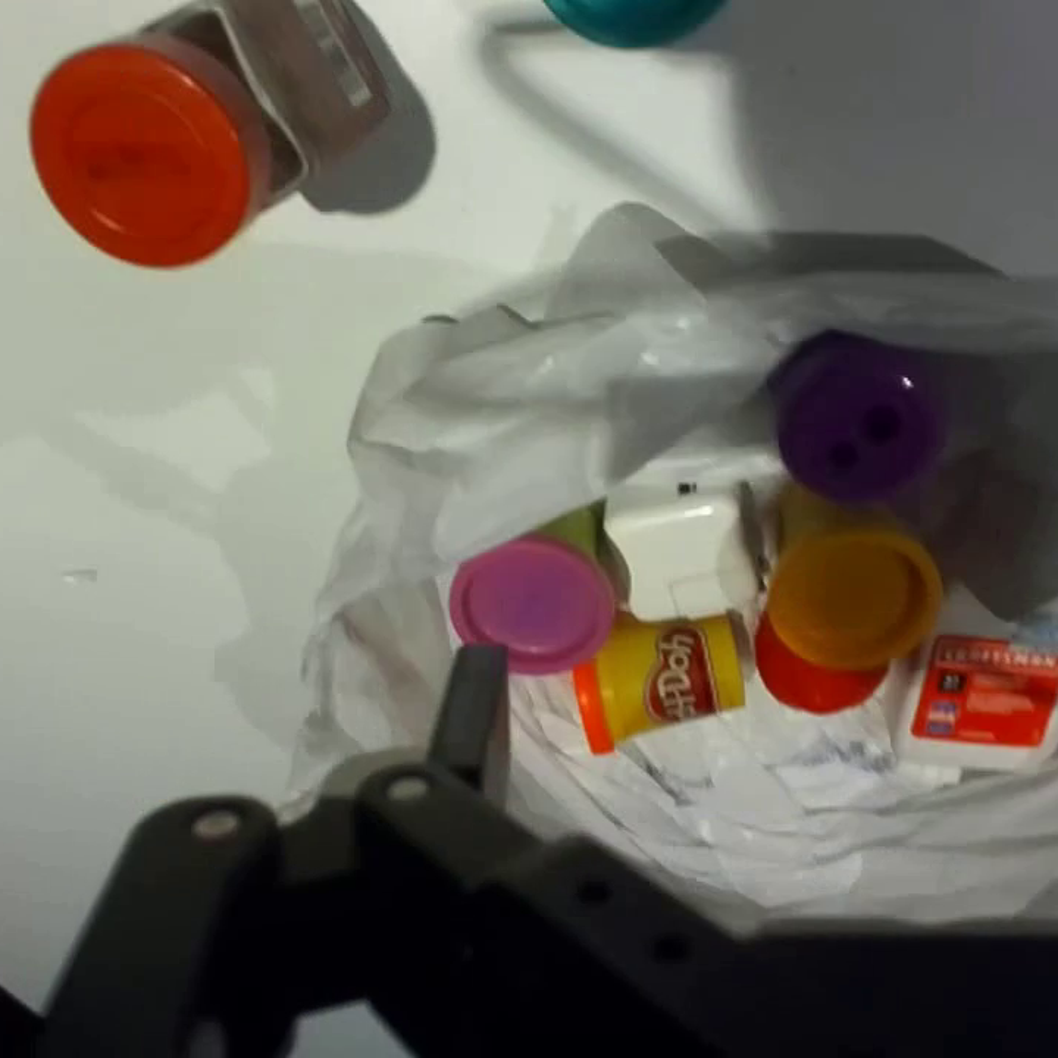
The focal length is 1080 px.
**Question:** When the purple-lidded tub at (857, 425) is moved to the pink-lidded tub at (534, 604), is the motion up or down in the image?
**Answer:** Down

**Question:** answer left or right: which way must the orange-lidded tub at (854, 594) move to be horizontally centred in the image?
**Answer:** Left

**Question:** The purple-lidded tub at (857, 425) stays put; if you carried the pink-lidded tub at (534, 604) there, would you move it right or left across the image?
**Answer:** Right

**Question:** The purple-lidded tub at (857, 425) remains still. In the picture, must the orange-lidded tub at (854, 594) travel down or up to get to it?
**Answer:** Up

